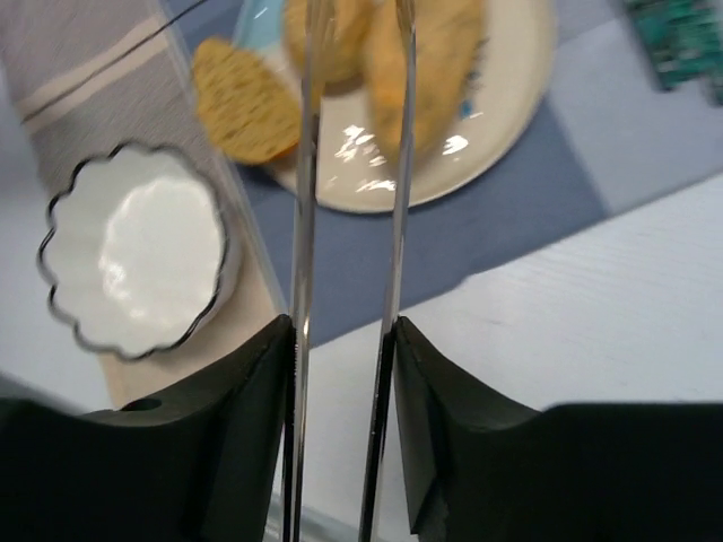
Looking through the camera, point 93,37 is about 0.346 meters away.
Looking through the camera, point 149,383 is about 0.324 meters away.
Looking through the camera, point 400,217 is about 0.278 meters away.
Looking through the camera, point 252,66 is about 0.286 meters away.
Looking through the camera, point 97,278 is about 0.323 meters away.
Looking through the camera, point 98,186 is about 0.307 meters away.
